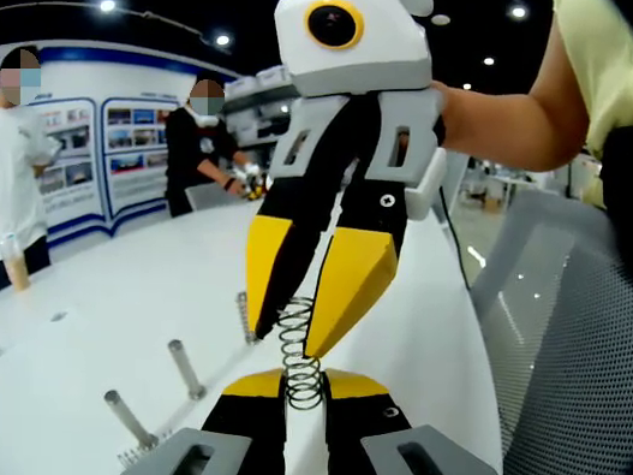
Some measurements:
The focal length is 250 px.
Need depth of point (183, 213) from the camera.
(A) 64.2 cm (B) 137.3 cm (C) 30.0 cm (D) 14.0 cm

B

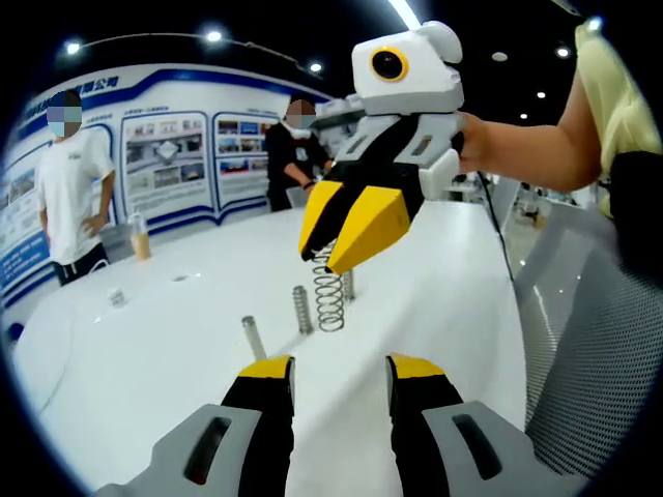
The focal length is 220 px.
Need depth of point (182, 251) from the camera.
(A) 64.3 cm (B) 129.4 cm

A

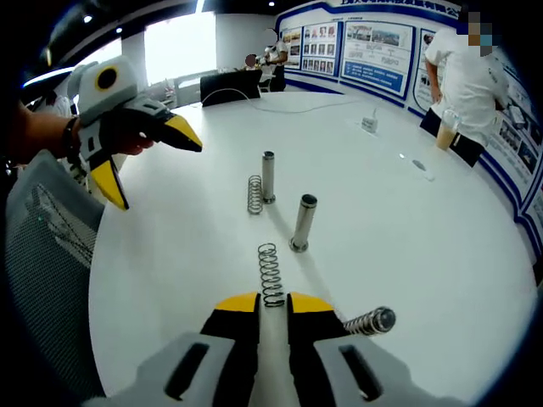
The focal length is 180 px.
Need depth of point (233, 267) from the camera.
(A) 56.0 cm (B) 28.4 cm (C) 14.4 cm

C

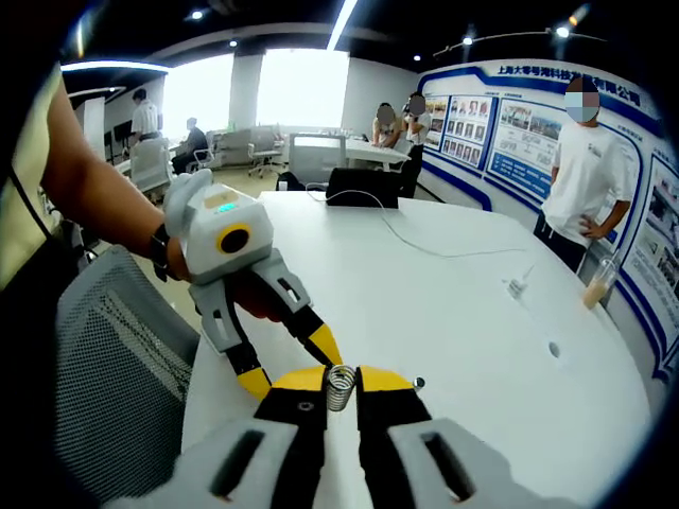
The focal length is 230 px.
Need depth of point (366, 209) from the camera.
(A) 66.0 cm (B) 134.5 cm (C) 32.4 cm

A

